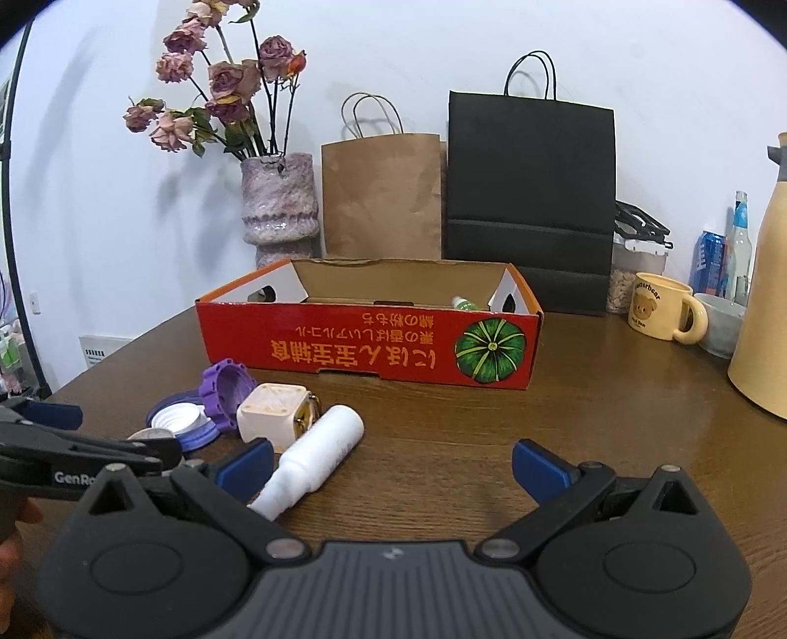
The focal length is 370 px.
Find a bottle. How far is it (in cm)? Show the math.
Location: (315, 457)
Opposite edges: (289, 447), (326, 480)
Size in the image = √((326 - 289)² + (480 - 447)²) = 50 px
Physical size ≈ 2.9 cm
Distance = focal length × physical size / size in the image = 370 × 2.9 / 50 = 21.5 cm
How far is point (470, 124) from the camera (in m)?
0.442
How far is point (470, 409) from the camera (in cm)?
28.7
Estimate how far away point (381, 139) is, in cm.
51.8
